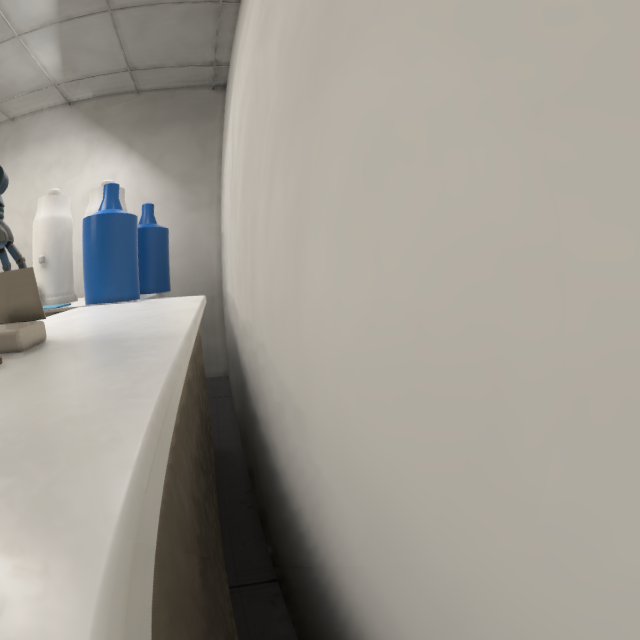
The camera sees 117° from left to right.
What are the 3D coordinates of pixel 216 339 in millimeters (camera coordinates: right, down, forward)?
(-1000, 188, 2919)

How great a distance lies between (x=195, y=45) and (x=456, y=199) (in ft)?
9.842

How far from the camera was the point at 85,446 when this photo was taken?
0.606ft

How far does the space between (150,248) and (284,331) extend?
212.3 cm

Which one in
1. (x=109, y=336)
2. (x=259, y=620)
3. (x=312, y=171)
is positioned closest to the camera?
(x=312, y=171)

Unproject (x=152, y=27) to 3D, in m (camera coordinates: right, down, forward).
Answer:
(-1.265, -2.209, 1.383)

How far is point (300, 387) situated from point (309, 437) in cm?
3.8

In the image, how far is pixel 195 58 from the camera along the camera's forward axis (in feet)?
6.348

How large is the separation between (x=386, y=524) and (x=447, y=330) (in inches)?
3.60

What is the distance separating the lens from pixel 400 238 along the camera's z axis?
0.095 metres

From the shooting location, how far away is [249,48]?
1.742 ft

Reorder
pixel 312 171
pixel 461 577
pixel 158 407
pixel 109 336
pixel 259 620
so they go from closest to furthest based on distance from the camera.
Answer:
pixel 461 577 < pixel 312 171 < pixel 158 407 < pixel 109 336 < pixel 259 620

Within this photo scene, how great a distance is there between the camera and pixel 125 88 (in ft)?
6.912

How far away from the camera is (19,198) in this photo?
77.76 inches

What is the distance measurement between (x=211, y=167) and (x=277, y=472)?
296.0 centimetres

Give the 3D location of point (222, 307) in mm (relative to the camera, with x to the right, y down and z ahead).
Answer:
(-929, -119, 2894)

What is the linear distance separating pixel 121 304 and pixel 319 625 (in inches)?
59.45

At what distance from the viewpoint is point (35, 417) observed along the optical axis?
21.0cm

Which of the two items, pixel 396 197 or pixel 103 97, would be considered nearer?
pixel 396 197

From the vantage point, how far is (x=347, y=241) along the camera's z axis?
0.134m

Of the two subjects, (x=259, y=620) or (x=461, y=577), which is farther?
(x=259, y=620)

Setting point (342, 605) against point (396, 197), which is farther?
point (342, 605)

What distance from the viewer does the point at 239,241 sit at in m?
0.690
